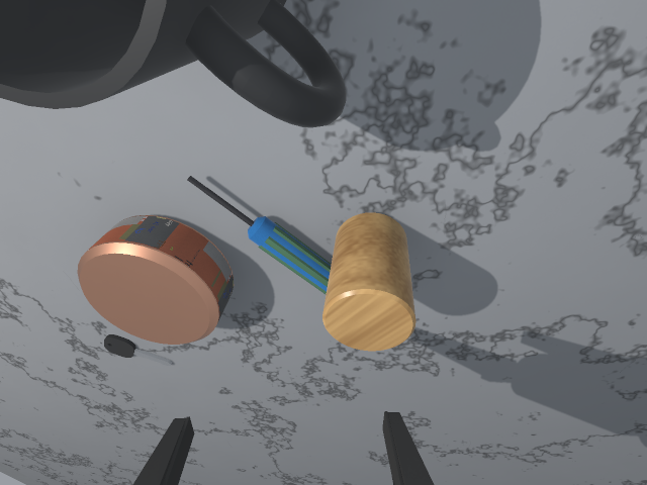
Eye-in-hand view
Camera-wise, the can seen at (157,280) or the cylinder seen at (370,285), which is closer? the cylinder
Camera-wise, the key seen at (129,349) or the screwdriver seen at (280,245), which is closer? the screwdriver
Camera-wise, the spot at (618,368) or the spot at (123,478), which is closer? the spot at (618,368)
Camera-wise, the spot at (21,187) or the spot at (298,120), which is closer? the spot at (298,120)
Camera-wise, the spot at (18,449) or the spot at (386,39), which is closer? the spot at (386,39)
Along the viewing direction, how far away is the spot at (44,70) in centimeters? 7.5 cm
The screwdriver seen at (280,245) from the can seen at (157,280), distance in centimeters? 7.0 cm
